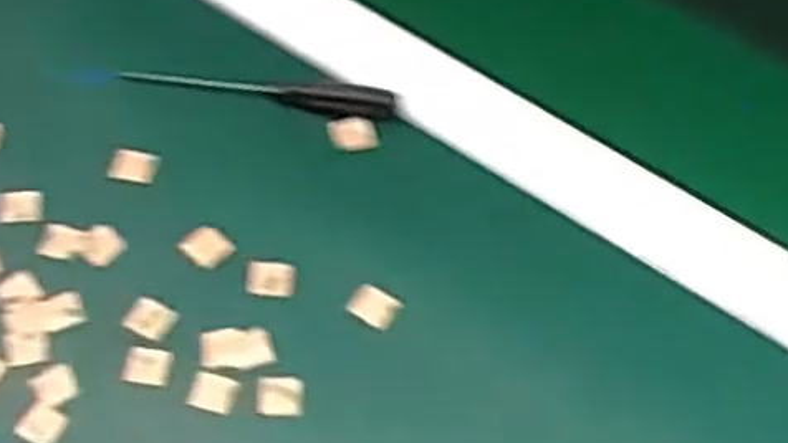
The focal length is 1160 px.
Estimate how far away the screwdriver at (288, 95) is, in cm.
55.3
